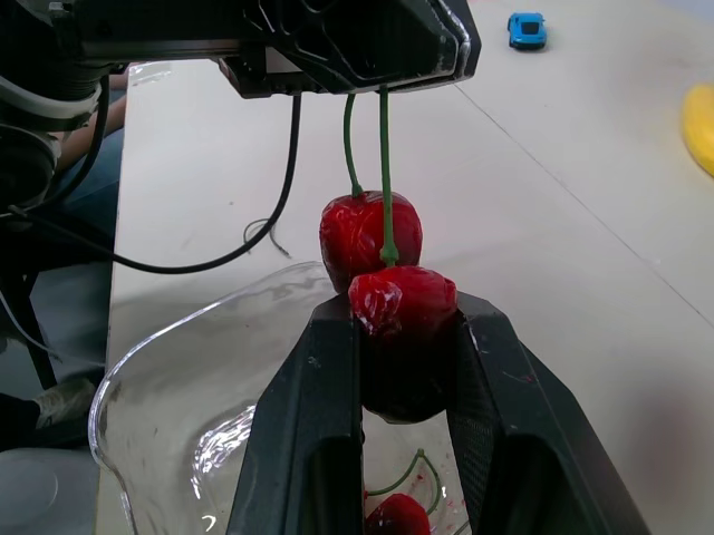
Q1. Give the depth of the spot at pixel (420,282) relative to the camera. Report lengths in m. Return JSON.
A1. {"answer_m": 0.077}

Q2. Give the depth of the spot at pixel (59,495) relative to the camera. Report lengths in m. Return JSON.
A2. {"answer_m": 0.358}

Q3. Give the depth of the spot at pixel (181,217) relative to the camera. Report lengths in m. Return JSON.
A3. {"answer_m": 0.393}

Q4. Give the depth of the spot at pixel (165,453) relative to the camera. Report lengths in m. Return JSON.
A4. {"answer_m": 0.257}

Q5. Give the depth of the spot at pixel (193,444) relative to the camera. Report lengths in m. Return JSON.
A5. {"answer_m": 0.259}

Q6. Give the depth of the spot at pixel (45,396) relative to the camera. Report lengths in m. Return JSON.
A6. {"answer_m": 0.983}

